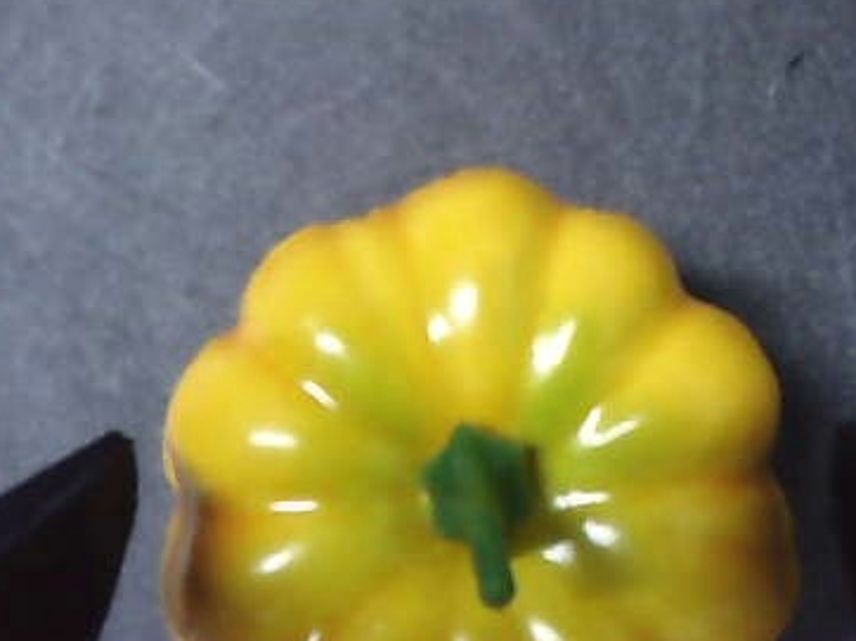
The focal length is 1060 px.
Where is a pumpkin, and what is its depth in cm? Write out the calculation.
Location: (483, 488)
Edge pixels: (171, 474), (769, 474)
Apparent size = 769 - 171 = 598 px
Actual size ≈ 7.0 cm
Depth = focal length × actual size / apparent size = 1060 × 7.0 / 598 = 12.4 cm
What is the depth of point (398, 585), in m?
0.117
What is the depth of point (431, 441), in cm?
12.1
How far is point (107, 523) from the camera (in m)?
0.114
